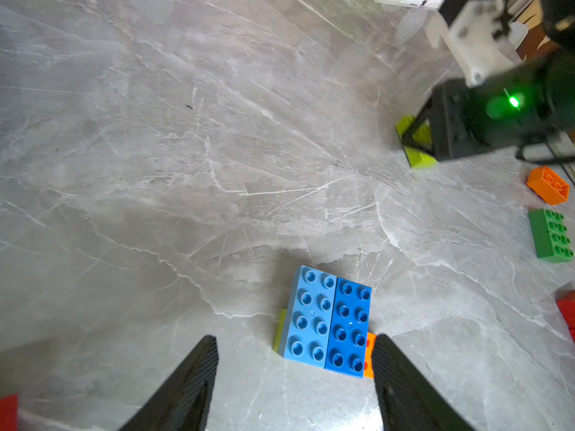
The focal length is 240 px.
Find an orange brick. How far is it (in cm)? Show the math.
Pixel: (548, 185)
Edge pixels: (539, 196), (558, 175)
Span in pixels = √((558 - 539)² + (196 - 175)²) = 28 px
True span ≈ 4.1 cm
Distance = focal length × true span / span in pixels = 240 × 4.1 / 28 = 35.1 cm
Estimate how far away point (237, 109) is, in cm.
27.0
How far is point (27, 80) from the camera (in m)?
0.218
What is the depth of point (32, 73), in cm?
22.1
